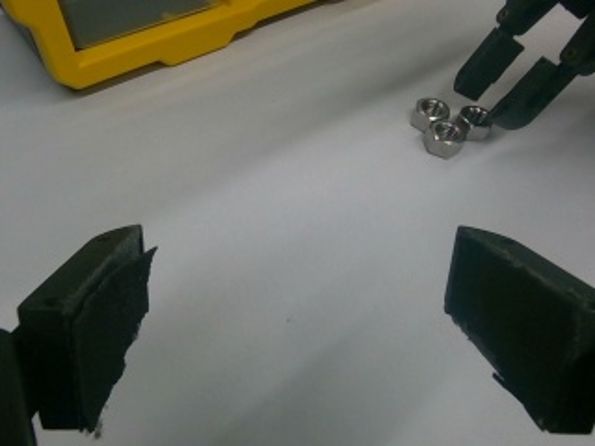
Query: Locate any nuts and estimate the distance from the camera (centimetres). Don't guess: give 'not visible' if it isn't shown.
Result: (443, 129), 25.9 cm
